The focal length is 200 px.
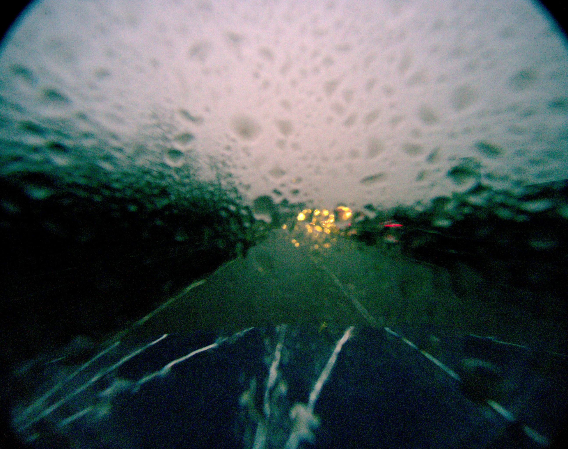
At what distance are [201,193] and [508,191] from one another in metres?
66.3

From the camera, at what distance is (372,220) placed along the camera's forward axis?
199 feet

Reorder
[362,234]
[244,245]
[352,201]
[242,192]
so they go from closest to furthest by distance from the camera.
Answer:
1. [352,201]
2. [244,245]
3. [362,234]
4. [242,192]

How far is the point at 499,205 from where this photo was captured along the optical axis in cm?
1990

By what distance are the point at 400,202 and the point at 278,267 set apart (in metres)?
50.3

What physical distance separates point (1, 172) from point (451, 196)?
42049 mm

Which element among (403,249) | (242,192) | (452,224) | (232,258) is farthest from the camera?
(242,192)

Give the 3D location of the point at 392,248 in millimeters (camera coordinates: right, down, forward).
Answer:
(6213, 1254, 11570)

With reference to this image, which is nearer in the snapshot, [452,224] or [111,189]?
[111,189]

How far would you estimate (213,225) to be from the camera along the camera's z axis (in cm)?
3486

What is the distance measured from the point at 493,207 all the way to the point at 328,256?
21.3 metres

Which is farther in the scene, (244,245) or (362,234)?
(362,234)

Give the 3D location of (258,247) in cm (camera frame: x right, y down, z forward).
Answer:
(-198, 150, 1469)

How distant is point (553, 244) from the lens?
186 inches

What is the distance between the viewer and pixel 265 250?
12.6 meters

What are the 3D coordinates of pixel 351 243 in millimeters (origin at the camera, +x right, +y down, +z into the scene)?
(5156, 1342, 15581)

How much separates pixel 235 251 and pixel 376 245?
9226mm

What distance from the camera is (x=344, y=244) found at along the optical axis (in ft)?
48.7

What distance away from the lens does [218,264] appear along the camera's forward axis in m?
8.34

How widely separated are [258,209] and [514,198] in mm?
63943

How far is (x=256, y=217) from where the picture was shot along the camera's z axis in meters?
59.8

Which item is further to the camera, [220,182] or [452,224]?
[220,182]

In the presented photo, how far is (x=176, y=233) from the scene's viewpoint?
90.6 ft
